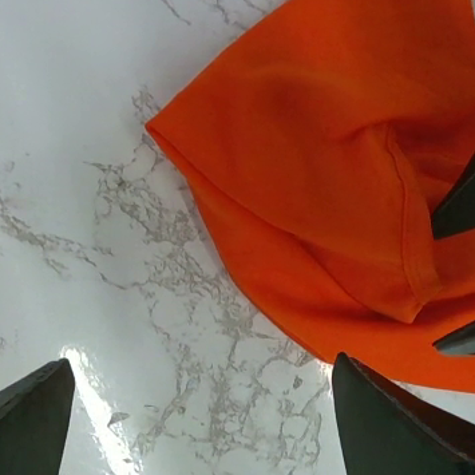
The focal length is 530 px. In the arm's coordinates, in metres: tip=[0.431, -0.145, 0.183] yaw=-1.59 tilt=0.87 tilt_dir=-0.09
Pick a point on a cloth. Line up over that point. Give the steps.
Cloth: at (321, 139)
Where the gripper would land: (178, 332)
Error right in the image ≈ 0.072 m
Error up in the image ≈ 0.102 m
Image right, in the arm's axes = (cos(yaw), sin(yaw)) = (cos(-1.59), sin(-1.59)) = (-0.019, -1.000)
Image up, in the arm's axes = (-sin(yaw), cos(yaw)) = (1.000, -0.019)
Move = error right × image right + error up × image up = 0.072 × (-0.019, -1.000) + 0.102 × (1.000, -0.019) = (0.101, -0.074) m
New position = tip + move = (0.431, -0.145) + (0.101, -0.074) = (0.532, -0.219) m
Length of the move = √(0.101² + (-0.074)²) = 0.125 m
Lined up already (within 0.02 m)? 0.125 ≥ 0.02, so no
